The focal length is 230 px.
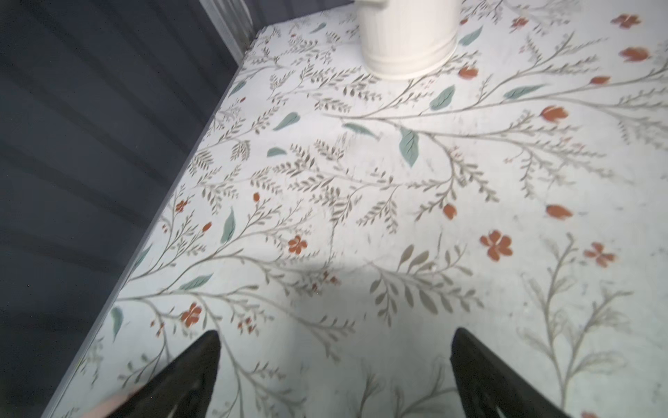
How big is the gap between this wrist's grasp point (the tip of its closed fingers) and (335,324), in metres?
0.048

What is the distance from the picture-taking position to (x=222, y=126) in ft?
0.908

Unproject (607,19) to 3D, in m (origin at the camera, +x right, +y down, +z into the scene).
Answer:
(0.220, -0.142, 0.188)

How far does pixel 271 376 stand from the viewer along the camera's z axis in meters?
0.137

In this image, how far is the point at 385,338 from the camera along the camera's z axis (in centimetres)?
13.0

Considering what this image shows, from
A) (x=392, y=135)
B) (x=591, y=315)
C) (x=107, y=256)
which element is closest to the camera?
(x=591, y=315)

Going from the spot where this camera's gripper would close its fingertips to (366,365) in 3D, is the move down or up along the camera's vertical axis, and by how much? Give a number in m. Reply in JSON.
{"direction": "down", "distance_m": 0.029}

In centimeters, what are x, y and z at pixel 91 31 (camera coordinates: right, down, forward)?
(-26.7, -18.2, 25.8)

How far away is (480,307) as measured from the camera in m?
0.124

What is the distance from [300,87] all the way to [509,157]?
8.45 inches

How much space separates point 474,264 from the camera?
134mm

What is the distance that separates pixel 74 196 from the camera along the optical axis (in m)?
0.245

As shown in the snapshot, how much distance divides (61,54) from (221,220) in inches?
9.30

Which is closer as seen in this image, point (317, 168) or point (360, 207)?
point (360, 207)

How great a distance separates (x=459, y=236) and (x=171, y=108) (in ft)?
1.305

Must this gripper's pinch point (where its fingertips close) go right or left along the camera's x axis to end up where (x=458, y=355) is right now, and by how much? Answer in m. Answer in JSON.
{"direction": "right", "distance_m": 0.048}

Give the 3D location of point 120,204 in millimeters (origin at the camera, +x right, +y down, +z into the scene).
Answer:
(-257, -4, 281)

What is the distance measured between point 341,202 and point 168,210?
18.1cm

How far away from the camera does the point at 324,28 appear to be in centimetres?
31.6

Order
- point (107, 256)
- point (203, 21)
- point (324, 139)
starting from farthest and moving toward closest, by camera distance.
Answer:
point (203, 21), point (107, 256), point (324, 139)

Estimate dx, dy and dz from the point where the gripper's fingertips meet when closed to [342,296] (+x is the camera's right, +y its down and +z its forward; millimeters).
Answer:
(5, 1, 52)

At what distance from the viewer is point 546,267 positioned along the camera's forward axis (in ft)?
0.405

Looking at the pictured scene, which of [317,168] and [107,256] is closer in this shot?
[317,168]

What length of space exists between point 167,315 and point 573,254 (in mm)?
263

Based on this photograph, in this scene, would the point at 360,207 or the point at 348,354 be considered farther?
the point at 360,207

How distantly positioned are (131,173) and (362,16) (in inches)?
12.29

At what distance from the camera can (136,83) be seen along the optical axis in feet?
0.979
